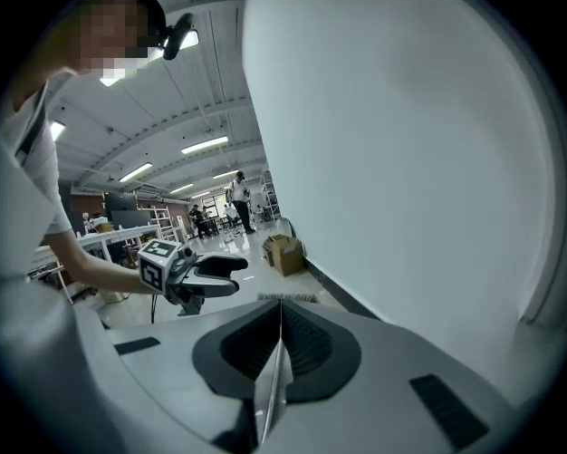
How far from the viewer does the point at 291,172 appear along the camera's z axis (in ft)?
2.46

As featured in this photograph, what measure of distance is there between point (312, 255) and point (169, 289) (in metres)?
0.72

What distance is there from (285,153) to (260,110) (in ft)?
2.19

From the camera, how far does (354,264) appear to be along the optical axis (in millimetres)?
421

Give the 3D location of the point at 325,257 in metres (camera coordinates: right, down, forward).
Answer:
(0.201, 0.147, 0.629)

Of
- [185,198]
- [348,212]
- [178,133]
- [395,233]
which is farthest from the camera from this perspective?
[185,198]

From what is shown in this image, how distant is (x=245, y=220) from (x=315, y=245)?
9.595ft

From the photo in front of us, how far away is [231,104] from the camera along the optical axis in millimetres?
2180

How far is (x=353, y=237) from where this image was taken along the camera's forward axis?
0.40 m

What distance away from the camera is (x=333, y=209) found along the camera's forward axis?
0.46 meters

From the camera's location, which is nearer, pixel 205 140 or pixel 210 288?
pixel 210 288

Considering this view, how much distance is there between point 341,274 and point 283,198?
28.99 inches

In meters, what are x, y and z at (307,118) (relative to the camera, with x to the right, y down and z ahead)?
(0.087, -0.398, 0.418)

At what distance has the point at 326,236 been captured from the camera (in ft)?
1.87

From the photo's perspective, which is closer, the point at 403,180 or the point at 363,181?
the point at 403,180

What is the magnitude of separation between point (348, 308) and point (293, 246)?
19.88 inches

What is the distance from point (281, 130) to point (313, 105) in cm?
39.2

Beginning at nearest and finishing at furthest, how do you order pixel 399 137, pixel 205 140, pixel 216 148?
pixel 399 137
pixel 205 140
pixel 216 148

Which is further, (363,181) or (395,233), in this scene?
(363,181)

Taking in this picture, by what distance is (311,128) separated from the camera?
0.42m

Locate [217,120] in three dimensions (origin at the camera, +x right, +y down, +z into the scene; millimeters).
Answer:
(-1602, -2580, 2645)

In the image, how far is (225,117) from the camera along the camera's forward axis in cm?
261.7

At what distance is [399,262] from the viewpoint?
247mm
